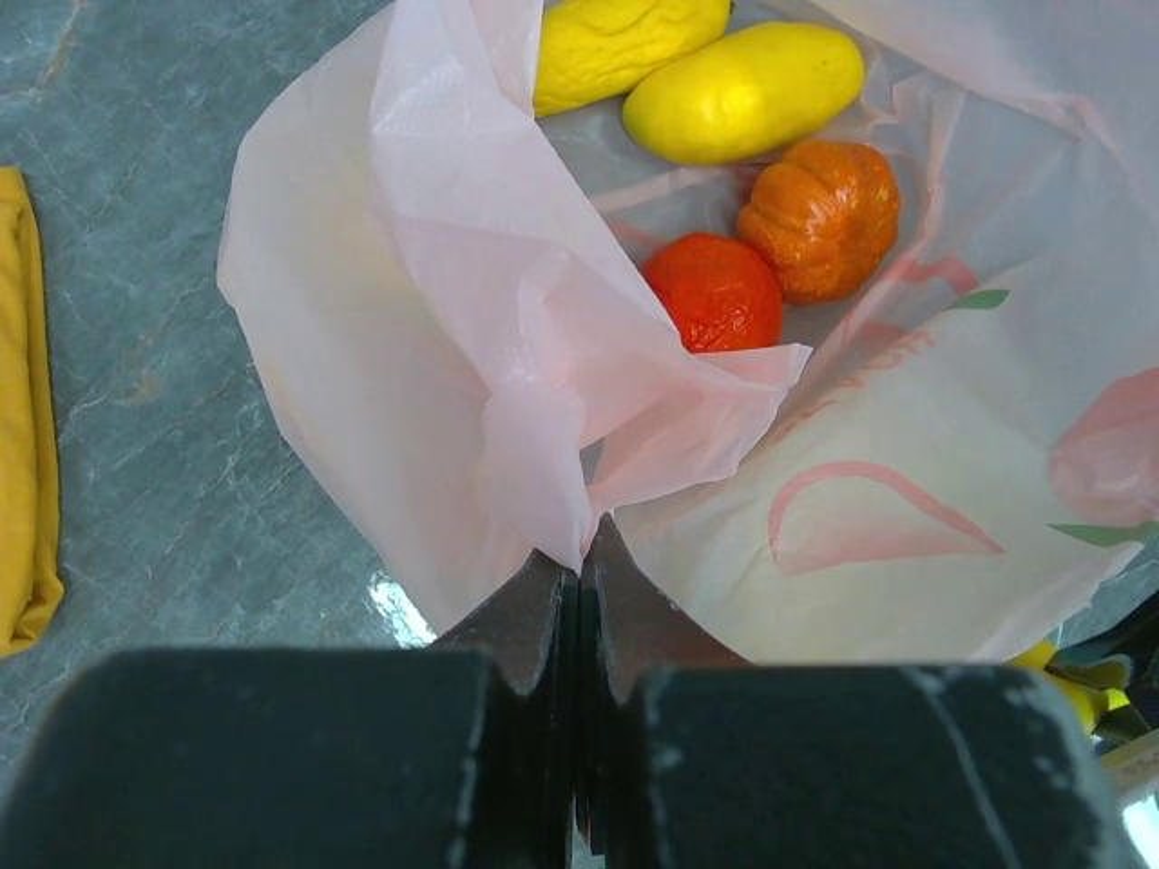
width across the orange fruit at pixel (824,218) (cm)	7.2
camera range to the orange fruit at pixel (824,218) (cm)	32.9
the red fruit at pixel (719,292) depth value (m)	0.317
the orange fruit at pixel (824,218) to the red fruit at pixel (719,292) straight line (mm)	64
